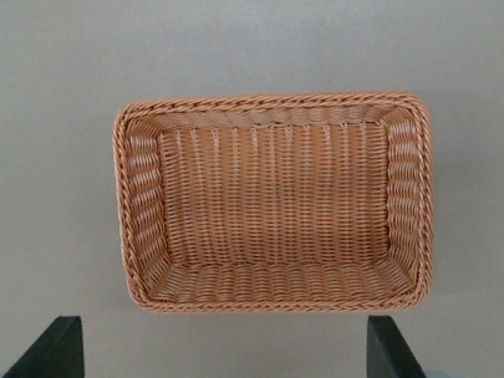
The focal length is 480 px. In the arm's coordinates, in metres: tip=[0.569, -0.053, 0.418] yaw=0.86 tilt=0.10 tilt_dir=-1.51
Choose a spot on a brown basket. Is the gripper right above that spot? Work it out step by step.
Brown basket: at (265, 202)
Going straight down, the gripper lands at: (272, 142)
Error right in the picture ~ -0.009 m
Error up in the picture ~ -0.072 m
Picture right, in the arm's axes = (cos(yaw), sin(yaw)) = (cos(0.86), sin(0.86)) = (0.652, 0.758)
Picture up, in the arm's axes = (-sin(yaw), cos(yaw)) = (-0.758, 0.652)
Move = error right * picture right + error up * picture up = -0.009 * (0.652, 0.758) + (-0.072) * (-0.758, 0.652) = (0.049, -0.054) m
Goal = tip + move = (0.569, -0.053) + (0.049, -0.054) = (0.618, -0.107) m
Length of the move = sqrt(0.049**2 + (-0.054)**2) = 0.073 m
Lined up (within 0.02 m)? 0.073 >= 0.02, so no
